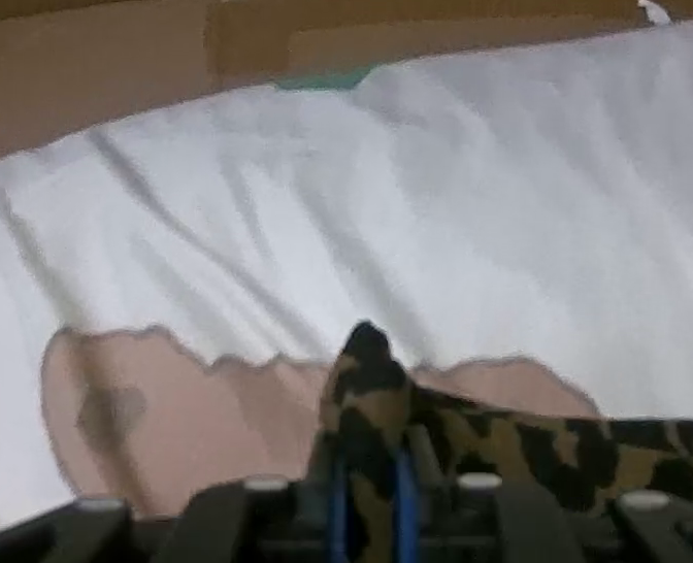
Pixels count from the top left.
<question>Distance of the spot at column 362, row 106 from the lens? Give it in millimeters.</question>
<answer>The camera is 307 millimeters from the spot at column 362, row 106.</answer>
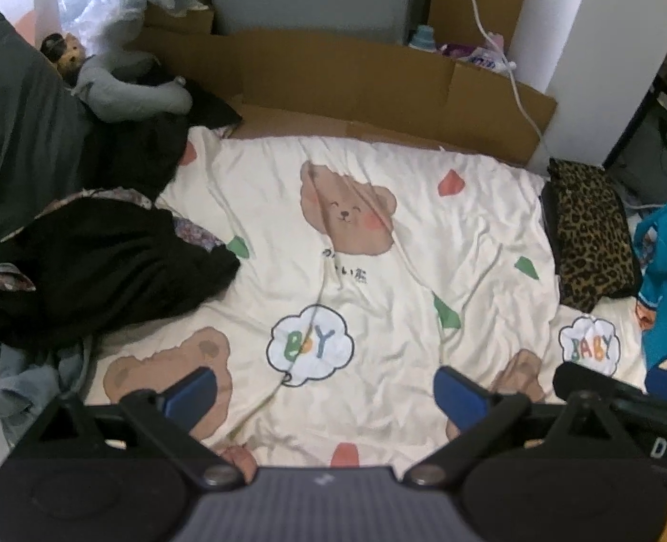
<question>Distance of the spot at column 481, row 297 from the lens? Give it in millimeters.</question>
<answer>The camera is 568 millimeters from the spot at column 481, row 297.</answer>
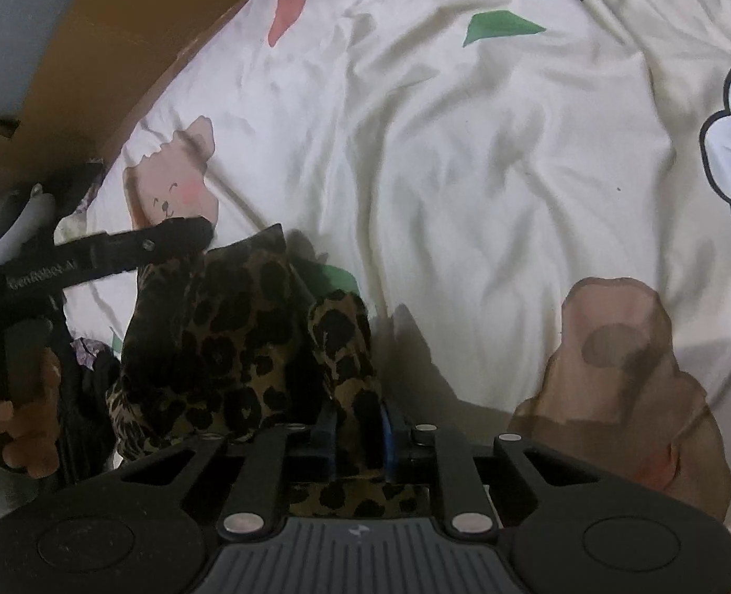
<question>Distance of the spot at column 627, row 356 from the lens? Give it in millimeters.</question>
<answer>The camera is 145 millimeters from the spot at column 627, row 356.</answer>
